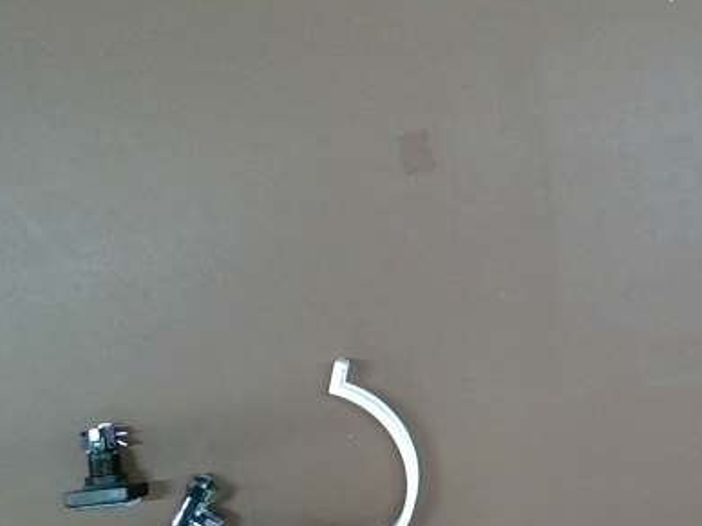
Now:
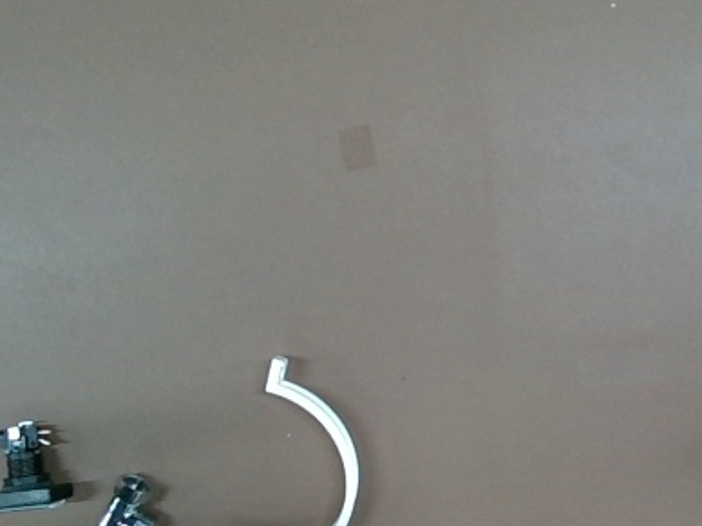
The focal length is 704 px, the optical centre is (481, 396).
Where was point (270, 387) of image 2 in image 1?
[333, 389]
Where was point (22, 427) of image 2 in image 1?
[101, 429]
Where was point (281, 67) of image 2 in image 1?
[341, 76]
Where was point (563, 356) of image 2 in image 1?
[622, 356]
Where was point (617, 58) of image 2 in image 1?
[676, 53]
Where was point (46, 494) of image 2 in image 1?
[123, 492]
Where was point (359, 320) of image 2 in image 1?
[418, 322]
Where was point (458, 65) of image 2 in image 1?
[515, 67]
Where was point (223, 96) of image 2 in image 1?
[286, 107]
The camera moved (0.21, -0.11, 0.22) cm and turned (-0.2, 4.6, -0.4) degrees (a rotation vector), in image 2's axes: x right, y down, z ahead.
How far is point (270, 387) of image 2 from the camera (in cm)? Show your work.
Match in image 1: (333, 389)
Lens distortion: small
Without the rotation = (333, 389) rotated by (0.2, -4.6, 0.4) degrees = (273, 385)
Shift in x = 273 - 270 = 3 px, too small to triangulate
Depth ≈ 52.7 cm
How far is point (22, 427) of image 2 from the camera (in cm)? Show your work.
Match in image 1: (101, 429)
Lens distortion: small
Without the rotation = (101, 429) rotated by (0.2, -4.6, 0.4) degrees = (24, 425)
Shift in x = 24 - 22 = 2 px, too small to triangulate
Depth ≈ 52.0 cm
